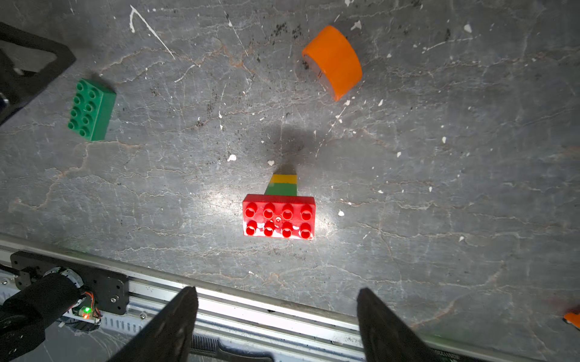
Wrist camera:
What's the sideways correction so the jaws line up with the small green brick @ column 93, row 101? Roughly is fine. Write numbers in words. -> left: two hundred twenty-seven millimetres
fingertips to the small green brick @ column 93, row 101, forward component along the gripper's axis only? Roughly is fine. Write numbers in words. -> one hundred ninety-seven millimetres
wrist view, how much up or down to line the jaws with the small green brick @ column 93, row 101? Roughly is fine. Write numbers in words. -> up: fifty-nine millimetres
